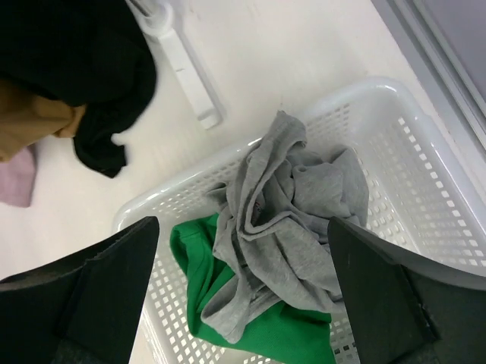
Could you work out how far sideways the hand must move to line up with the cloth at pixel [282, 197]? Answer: Right 1.4in
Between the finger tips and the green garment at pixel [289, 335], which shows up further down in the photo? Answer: The green garment at pixel [289, 335]
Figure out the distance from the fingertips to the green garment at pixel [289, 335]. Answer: 8.0in
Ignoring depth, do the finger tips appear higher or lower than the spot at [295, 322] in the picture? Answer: Higher
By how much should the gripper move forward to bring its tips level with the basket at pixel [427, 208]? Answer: 4.1in
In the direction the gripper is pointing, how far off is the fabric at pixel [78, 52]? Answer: 11.1in
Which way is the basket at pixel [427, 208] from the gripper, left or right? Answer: Right
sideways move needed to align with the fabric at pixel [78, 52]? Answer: Left 8.1in
